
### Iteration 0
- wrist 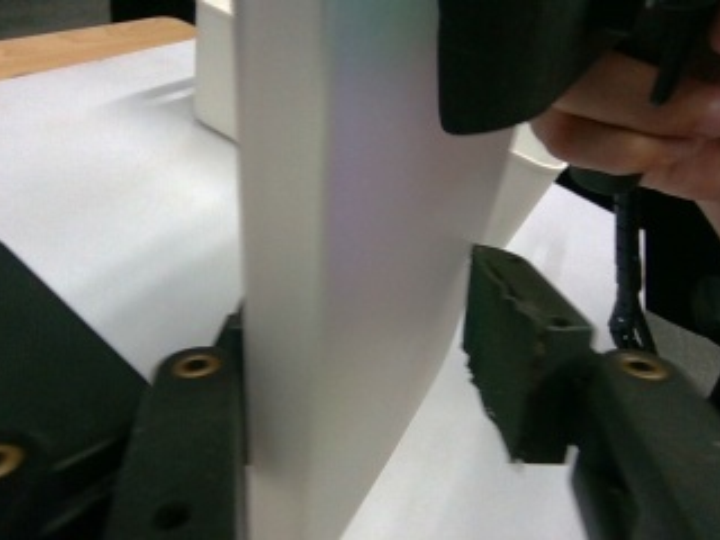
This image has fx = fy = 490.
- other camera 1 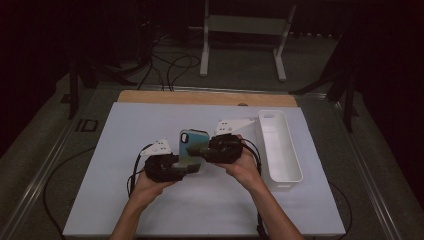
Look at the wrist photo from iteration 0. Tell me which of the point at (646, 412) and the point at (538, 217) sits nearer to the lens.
point at (646, 412)

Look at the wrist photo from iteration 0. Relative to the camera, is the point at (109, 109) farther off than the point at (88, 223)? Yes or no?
Yes.


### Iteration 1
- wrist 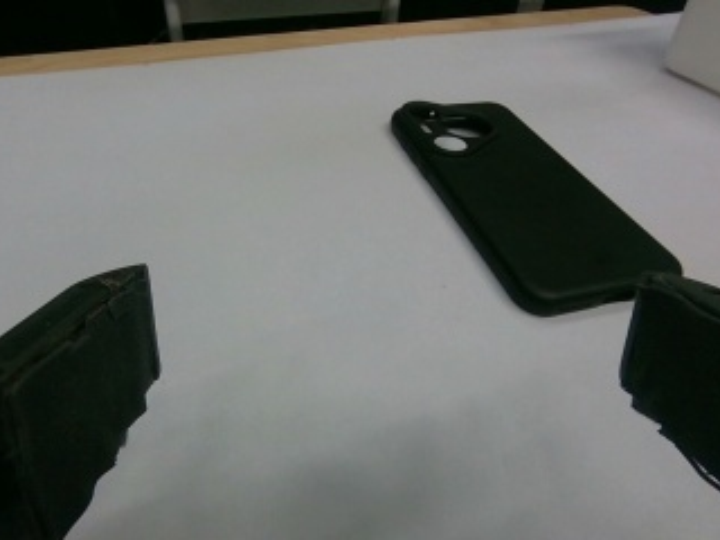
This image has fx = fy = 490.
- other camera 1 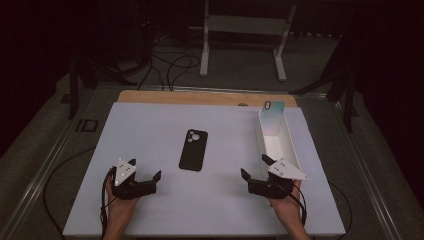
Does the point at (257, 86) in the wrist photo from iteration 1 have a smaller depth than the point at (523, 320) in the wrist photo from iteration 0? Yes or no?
No.

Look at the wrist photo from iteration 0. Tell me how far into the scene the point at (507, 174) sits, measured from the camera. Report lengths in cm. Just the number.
30.3

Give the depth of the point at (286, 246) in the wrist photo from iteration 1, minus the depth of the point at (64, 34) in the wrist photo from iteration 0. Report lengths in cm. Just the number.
-26.8

